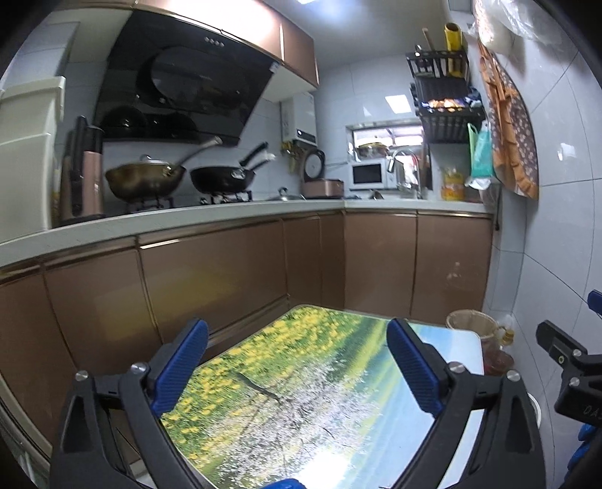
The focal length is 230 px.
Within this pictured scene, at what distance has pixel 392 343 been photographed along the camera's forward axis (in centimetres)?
10.6

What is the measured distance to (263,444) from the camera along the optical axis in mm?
259

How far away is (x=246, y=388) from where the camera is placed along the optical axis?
391mm

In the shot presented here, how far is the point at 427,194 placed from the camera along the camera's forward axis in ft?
4.989

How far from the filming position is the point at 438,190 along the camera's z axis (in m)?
1.449

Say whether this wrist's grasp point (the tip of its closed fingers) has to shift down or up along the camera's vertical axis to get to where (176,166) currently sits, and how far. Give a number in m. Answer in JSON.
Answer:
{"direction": "up", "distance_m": 0.315}

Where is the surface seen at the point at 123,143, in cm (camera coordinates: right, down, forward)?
(-81.4, -51.1, 75.6)

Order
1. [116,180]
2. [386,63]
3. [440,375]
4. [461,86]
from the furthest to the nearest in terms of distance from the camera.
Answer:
[386,63], [461,86], [116,180], [440,375]

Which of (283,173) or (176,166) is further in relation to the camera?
(283,173)

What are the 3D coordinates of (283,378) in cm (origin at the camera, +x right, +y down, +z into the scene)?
(-3.0, 25.6, 42.2)

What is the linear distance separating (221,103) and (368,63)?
4.900ft

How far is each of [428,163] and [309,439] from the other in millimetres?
1821

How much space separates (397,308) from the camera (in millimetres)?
1292

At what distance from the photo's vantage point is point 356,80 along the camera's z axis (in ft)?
5.249

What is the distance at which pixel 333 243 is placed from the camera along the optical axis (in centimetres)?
128.6

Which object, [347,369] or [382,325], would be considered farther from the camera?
[382,325]

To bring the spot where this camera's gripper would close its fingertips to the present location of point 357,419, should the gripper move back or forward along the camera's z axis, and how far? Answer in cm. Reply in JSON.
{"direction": "forward", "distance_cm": 16.9}

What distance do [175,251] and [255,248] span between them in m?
0.301

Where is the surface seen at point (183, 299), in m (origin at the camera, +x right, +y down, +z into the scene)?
(-0.311, 0.126, 0.567)

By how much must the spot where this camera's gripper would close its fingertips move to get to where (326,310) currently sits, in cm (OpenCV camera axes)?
(9.3, 15.0, 59.3)

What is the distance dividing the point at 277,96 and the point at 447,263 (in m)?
1.625

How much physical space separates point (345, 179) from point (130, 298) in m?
1.808

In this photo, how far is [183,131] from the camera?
96.3 centimetres

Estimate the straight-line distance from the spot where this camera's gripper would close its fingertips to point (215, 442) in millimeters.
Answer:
313

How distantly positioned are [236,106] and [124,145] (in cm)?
62.9

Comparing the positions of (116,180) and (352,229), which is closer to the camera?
(116,180)

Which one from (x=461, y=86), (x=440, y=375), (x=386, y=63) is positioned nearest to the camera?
(x=440, y=375)
